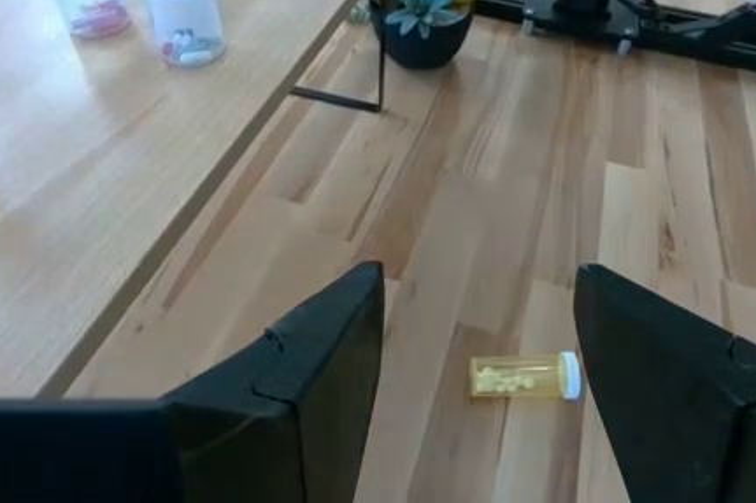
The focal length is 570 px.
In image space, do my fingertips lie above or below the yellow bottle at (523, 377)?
above
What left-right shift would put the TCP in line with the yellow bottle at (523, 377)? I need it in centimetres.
4.2 cm to the right
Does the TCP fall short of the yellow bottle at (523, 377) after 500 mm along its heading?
no
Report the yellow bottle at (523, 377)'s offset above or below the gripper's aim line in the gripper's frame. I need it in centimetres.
17.3 cm down
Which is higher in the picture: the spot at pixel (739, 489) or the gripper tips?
the gripper tips
